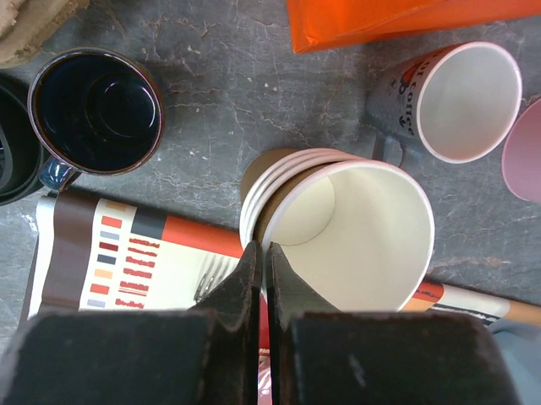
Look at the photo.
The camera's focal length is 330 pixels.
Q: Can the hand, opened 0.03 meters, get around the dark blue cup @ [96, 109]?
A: no
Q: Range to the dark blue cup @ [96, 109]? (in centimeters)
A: I'd say 22.4 centimeters.
